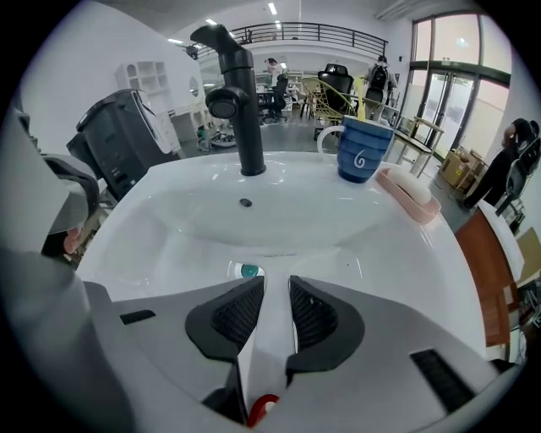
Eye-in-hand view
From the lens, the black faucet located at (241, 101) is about 12 cm away.
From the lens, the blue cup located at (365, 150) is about 14 cm away.
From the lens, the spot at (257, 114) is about 15 cm away.
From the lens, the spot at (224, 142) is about 148 cm away.
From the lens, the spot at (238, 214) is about 21 cm away.
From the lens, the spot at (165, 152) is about 103 cm away.
